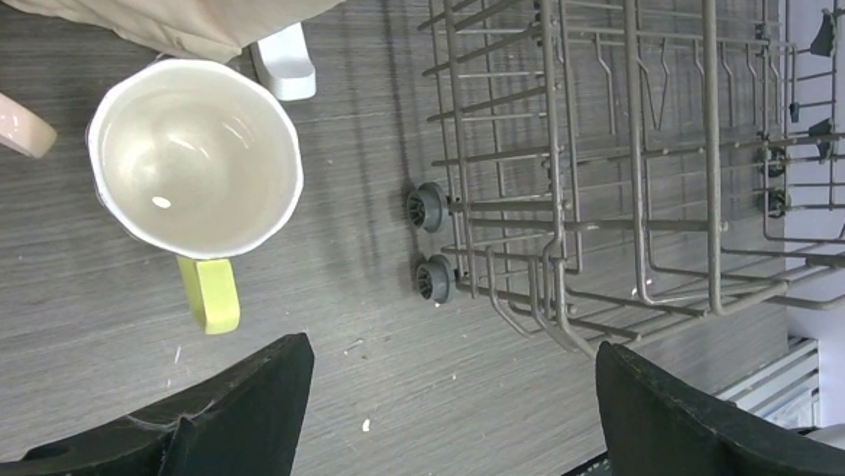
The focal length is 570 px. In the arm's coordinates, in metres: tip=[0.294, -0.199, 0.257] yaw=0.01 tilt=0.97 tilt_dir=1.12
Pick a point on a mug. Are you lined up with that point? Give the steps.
Mug: pixel (194, 149)
Going straight down, the gripper lands at: (240, 291)
Offset right in the image ≈ -0.029 m
Offset up in the image ≈ 0.081 m
Image right, in the arm's axes = (cos(yaw), sin(yaw)) = (cos(0.01), sin(0.01)) = (1.000, 0.010)
Image up, in the arm's axes = (-sin(yaw), cos(yaw)) = (-0.010, 1.000)
Move = offset right × image right + offset up × image up = -0.029 × (1.000, 0.010) + 0.081 × (-0.010, 1.000) = (-0.030, 0.081) m
Target = tip + move = (0.294, -0.199) + (-0.030, 0.081) = (0.264, -0.118) m
Distance to move = √((-0.030)² + 0.081²) = 0.086 m
Lined up (within 0.02 m)? 0.086 ≥ 0.02, so no
